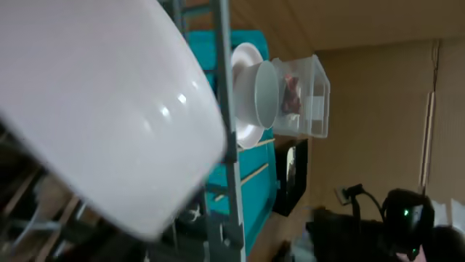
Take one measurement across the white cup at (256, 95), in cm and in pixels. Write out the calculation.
Physical span ≈ 10.0 cm
Opposite edges: (256, 64), (256, 125)
Span in the image = 125 − 64 = 61 px
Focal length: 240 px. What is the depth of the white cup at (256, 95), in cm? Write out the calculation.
Distance from the camera = focal length × physical span ÷ span in the image = 240 × 10.0 ÷ 61 = 39.3 cm
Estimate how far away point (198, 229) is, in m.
0.23
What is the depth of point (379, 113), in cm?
100.1
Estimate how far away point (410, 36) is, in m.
0.83
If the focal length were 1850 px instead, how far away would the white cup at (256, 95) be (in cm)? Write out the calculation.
Distance from the camera = focal length × physical span ÷ span in the image = 1850 × 10.0 ÷ 61 = 303.3 cm
